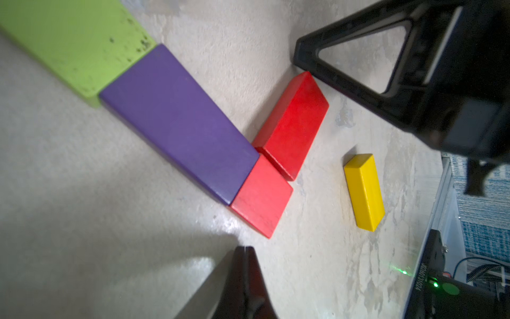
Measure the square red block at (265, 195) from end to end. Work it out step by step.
Real size ~ 3.0 cm
Edges: (249, 223), (279, 173)
Size in pixels = sqrt((279 - 249)**2 + (223 - 173)**2) = 58 px
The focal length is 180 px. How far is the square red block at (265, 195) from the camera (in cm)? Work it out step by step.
Distance = focal length * real size / size in pixels = 180 * 3.0 / 58 = 9.3 cm
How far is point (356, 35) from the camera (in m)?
0.107
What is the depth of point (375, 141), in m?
0.198
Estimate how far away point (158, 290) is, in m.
0.075
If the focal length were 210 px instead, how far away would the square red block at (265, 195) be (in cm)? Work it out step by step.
Distance = focal length * real size / size in pixels = 210 * 3.0 / 58 = 10.9 cm
